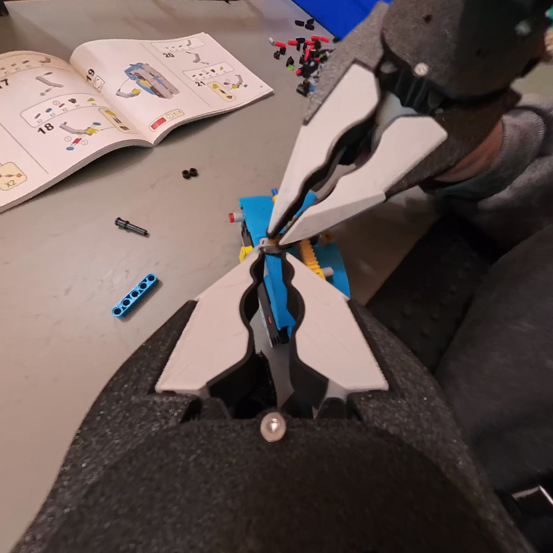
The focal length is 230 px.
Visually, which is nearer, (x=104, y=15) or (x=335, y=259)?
(x=335, y=259)

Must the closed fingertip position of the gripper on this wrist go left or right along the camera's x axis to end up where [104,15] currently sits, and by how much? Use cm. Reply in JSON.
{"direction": "left", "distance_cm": 20.9}

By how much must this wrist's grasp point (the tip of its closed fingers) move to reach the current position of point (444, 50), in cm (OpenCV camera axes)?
(8.2, -9.6, -3.9)

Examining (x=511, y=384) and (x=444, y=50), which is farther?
(x=511, y=384)

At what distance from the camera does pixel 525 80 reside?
572 mm

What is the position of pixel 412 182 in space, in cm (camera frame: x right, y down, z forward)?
(7.0, -4.9, 12.0)

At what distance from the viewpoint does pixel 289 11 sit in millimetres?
405

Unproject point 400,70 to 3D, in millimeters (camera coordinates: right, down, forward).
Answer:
(66, -109, 123)

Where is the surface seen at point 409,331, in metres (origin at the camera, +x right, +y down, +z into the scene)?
(0.119, 0.049, 0.206)

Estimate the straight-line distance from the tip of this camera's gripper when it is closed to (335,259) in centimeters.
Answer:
4.6

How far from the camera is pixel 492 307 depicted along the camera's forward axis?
0.190 m

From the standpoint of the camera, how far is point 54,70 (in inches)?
8.45

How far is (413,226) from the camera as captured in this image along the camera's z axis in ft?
0.940

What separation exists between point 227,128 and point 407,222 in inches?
9.54

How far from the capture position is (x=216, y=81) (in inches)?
11.30

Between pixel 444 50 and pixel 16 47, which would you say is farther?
pixel 16 47

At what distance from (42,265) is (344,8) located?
1.812 feet

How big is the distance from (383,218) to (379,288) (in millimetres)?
96

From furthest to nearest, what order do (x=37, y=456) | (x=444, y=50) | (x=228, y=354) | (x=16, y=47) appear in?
(x=16, y=47), (x=37, y=456), (x=444, y=50), (x=228, y=354)

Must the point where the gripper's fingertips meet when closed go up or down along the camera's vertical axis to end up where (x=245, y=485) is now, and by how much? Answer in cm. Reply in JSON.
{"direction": "down", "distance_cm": 5.3}

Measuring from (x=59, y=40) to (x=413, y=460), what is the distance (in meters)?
0.443

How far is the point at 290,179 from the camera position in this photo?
0.132 metres

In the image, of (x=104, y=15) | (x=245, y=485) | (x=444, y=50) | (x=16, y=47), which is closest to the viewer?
(x=245, y=485)

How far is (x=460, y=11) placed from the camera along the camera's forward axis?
0.112 m

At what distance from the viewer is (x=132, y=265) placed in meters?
0.187

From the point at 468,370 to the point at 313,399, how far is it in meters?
0.167

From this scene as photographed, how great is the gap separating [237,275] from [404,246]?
0.235 meters
